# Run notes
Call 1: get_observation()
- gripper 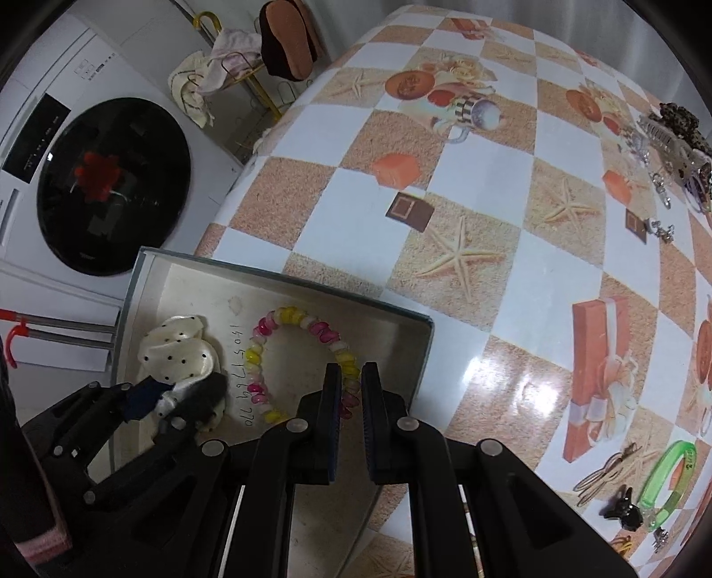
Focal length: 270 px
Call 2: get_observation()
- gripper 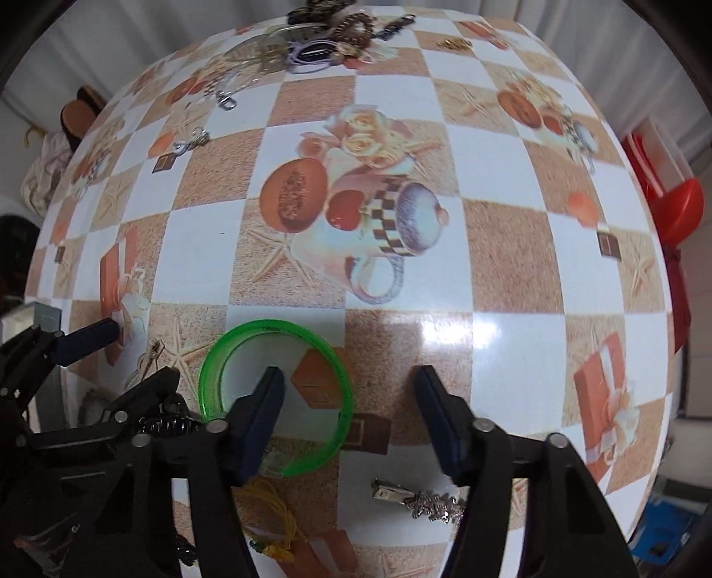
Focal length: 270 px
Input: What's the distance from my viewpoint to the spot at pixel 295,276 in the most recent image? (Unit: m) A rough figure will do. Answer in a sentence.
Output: The spot at pixel 295,276 in the most recent image lies at roughly 0.14 metres from the camera.
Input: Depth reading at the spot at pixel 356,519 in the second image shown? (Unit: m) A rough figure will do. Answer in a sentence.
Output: From the lens, the spot at pixel 356,519 in the second image shown is about 0.11 metres away.
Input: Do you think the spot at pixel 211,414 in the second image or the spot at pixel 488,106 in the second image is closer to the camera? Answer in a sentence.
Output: Between the spot at pixel 211,414 in the second image and the spot at pixel 488,106 in the second image, the one that comes first in depth is the spot at pixel 211,414 in the second image.
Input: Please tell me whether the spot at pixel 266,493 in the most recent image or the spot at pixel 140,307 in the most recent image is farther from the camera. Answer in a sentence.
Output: Between the spot at pixel 266,493 in the most recent image and the spot at pixel 140,307 in the most recent image, the greater distance from the camera belongs to the spot at pixel 140,307 in the most recent image.
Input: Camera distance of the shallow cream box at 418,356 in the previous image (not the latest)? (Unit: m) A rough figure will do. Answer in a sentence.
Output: The range from the camera to the shallow cream box at 418,356 in the previous image (not the latest) is 0.13 metres.
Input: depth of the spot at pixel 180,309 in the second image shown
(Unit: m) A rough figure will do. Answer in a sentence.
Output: The depth at the spot at pixel 180,309 in the second image shown is 0.14 metres.
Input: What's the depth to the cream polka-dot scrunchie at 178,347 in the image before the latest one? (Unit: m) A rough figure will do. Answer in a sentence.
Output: The picture puts the cream polka-dot scrunchie at 178,347 in the image before the latest one at a depth of 0.13 metres.
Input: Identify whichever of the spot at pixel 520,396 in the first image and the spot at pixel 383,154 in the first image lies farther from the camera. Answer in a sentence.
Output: Of the two, the spot at pixel 520,396 in the first image and the spot at pixel 383,154 in the first image, the farther is the spot at pixel 383,154 in the first image.
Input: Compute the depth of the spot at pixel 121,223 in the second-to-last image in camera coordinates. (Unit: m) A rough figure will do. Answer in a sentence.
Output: The spot at pixel 121,223 in the second-to-last image has a depth from the camera of 0.53 metres.
